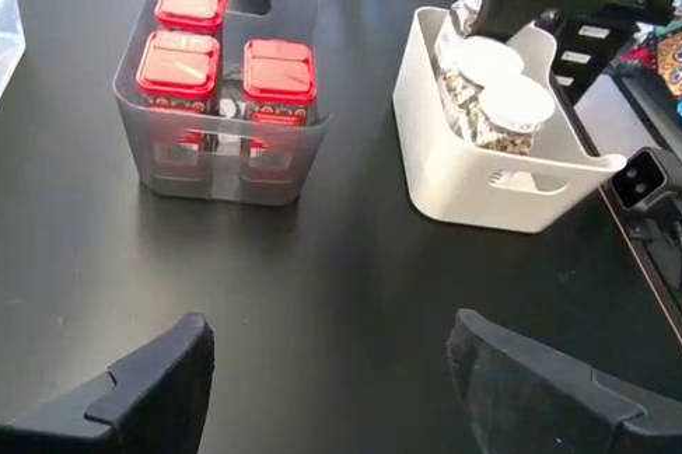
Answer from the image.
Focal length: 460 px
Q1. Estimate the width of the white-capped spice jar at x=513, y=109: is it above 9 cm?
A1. nope

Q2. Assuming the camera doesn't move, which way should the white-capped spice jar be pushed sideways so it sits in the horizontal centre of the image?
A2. left

